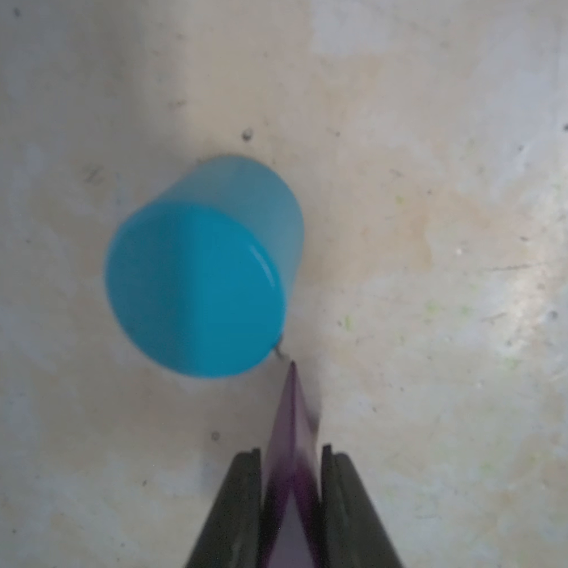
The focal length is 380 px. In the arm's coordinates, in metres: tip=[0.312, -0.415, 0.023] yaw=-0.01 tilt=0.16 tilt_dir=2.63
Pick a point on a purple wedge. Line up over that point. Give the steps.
Purple wedge: at (293, 418)
Spot straight below the gripper: (284, 437)
Gap right in the image ≈ 0.003 m
Gap up in the image ≈ 0.016 m
Image right, in the arm's axes = (cos(yaw), sin(yaw)) = (cos(-0.01), sin(-0.01)) = (1.000, -0.010)
Image up, in the arm's axes = (-sin(yaw), cos(yaw)) = (0.010, 1.000)
Move = gap right × image right + gap up × image up = 0.003 × (1.000, -0.010) + 0.016 × (0.010, 1.000) = (0.003, 0.016) m
Goal = tip + move = (0.312, -0.415) + (0.003, 0.016) = (0.315, -0.399) m
Length of the move = √(0.003² + 0.016²) = 0.016 m
Lined up already (within 0.02 m)? 0.016 < 0.02, so yes
